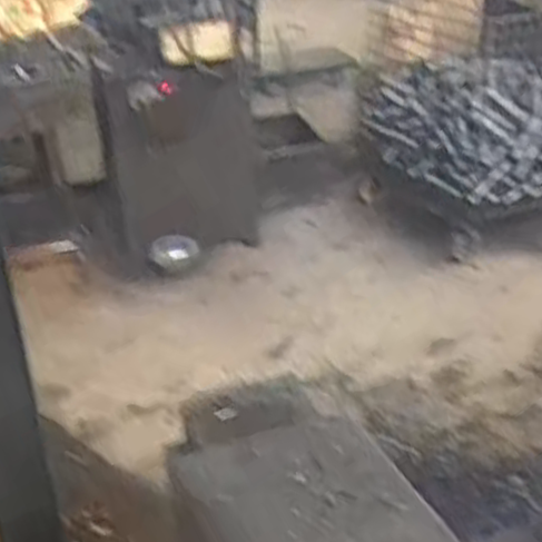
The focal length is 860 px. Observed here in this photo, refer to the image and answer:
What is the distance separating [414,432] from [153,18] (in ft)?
4.947

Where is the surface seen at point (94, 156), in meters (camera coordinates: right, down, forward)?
(-0.587, -0.379, 2.878)

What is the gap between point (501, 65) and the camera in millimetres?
2804

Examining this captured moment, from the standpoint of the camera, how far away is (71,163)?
286.1cm

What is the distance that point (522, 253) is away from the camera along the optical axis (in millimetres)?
2830

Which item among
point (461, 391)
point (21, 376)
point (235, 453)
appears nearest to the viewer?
point (235, 453)

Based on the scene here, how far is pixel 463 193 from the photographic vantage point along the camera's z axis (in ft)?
9.211

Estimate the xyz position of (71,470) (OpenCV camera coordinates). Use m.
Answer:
(-0.511, 0.511, 2.174)

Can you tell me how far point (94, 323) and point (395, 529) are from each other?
2057 millimetres

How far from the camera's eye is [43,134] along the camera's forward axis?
2.757 m

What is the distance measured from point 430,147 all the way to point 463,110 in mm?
199

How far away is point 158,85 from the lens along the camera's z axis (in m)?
2.675

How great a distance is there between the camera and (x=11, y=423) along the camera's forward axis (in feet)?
3.087

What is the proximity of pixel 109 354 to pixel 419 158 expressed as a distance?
1.221m

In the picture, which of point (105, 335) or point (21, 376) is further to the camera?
point (105, 335)

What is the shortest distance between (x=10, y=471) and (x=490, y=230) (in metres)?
2.146

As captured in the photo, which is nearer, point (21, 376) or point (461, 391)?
point (21, 376)

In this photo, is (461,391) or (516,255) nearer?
(461,391)

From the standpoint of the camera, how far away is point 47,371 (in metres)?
2.530

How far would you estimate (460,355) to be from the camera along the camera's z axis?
2.479 meters

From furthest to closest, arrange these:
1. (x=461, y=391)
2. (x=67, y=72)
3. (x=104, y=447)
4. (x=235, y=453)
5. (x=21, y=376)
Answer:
(x=67, y=72)
(x=461, y=391)
(x=104, y=447)
(x=21, y=376)
(x=235, y=453)

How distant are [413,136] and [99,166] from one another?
1057mm

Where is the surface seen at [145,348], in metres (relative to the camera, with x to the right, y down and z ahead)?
(-0.394, 0.244, 2.676)
